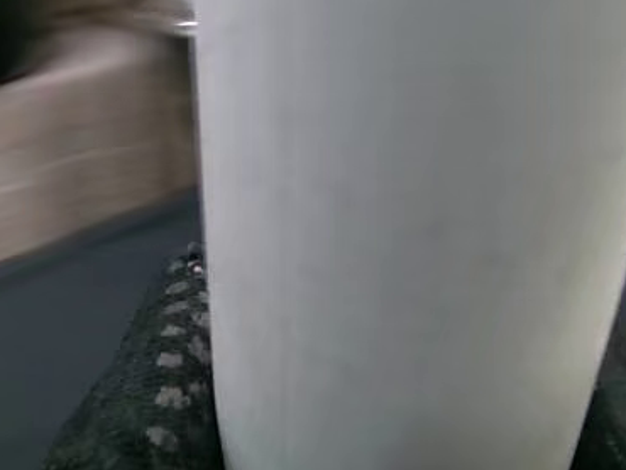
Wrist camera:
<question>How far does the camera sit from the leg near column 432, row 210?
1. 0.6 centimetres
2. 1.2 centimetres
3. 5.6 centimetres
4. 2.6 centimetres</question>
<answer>3.</answer>
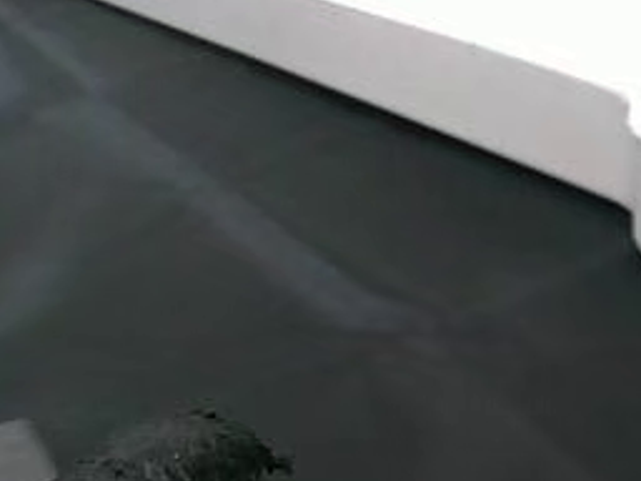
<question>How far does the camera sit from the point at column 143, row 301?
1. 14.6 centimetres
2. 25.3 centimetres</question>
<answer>2.</answer>
